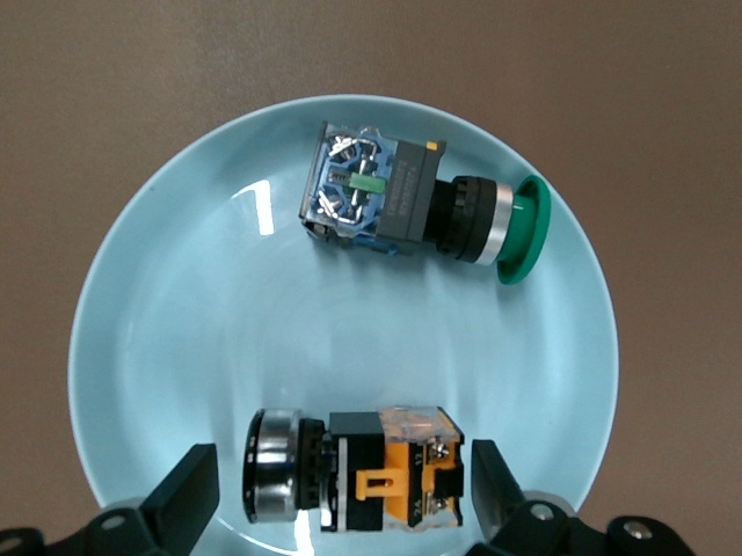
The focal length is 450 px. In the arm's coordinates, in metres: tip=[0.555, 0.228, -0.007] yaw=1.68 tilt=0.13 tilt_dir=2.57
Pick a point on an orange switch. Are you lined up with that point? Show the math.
Orange switch: at (355, 470)
Spot straight below the gripper: (346, 453)
Offset right in the picture ≈ 0.002 m
Offset up in the picture ≈ 0.006 m, ignoring height (the point only appears below the landing spot because of the viewpoint)
Picture right, in the arm's axes = (cos(yaw), sin(yaw)) = (cos(1.68), sin(1.68)) = (-0.109, 0.994)
Picture up, in the arm's axes = (-sin(yaw), cos(yaw)) = (-0.994, -0.109)
Move = offset right · picture right + offset up · picture up = 0.002 · (-0.109, 0.994) + 0.006 · (-0.994, -0.109) = (-0.006, 0.001) m
Goal = tip + move = (0.555, 0.228) + (-0.006, 0.001) = (0.549, 0.229) m
Length of the move = √((-0.006)² + 0.001²) = 0.006 m
Lined up (within 0.02 m)? 0.006 < 0.02, so yes
